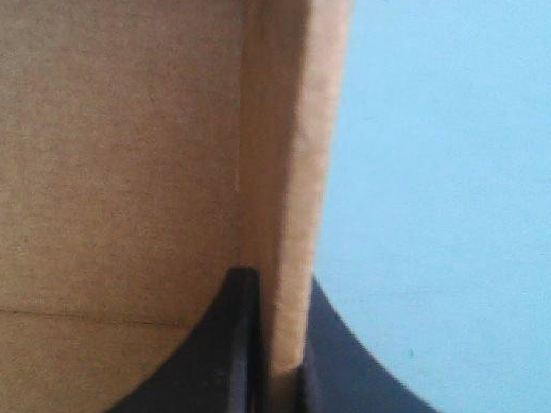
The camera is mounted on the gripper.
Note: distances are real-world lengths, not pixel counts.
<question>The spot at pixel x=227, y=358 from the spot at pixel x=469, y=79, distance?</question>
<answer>217 mm</answer>
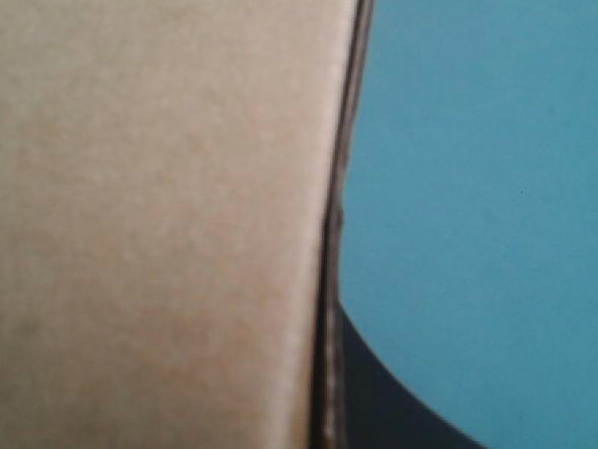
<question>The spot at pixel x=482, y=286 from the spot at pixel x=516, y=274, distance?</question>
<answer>27 mm</answer>
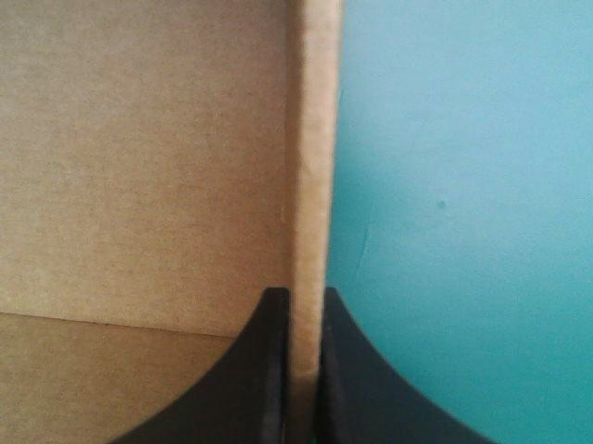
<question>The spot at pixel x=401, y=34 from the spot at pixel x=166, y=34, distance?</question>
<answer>97 mm</answer>
